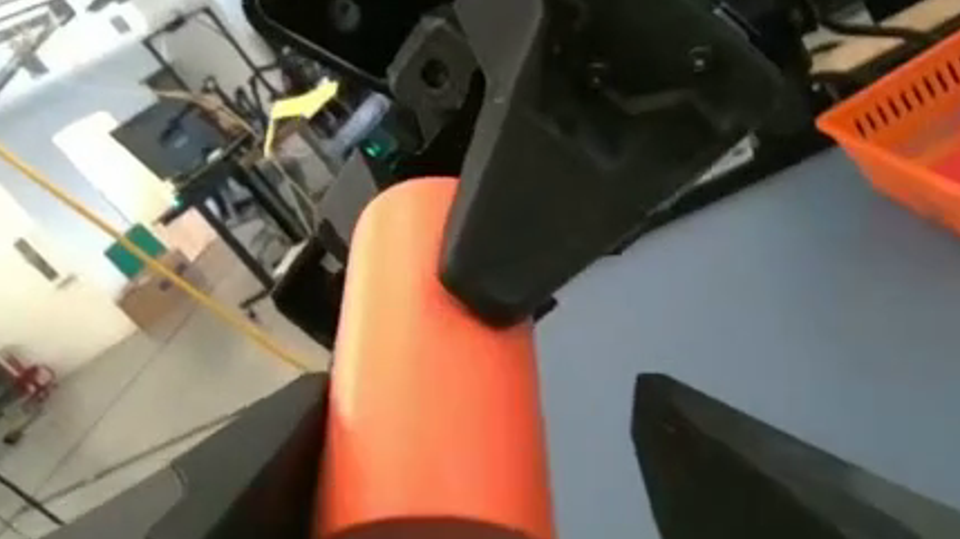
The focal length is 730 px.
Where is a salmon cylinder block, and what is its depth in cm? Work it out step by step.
Position in the image: (430, 394)
Endpoints: (330, 402), (538, 402)
Span in pixels = 538 - 330 = 208 px
Actual span ≈ 2.8 cm
Depth = focal length × actual span / span in pixels = 730 × 2.8 / 208 = 9.8 cm
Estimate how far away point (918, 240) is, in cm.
39.1
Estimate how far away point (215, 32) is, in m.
5.180
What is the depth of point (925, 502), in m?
0.067
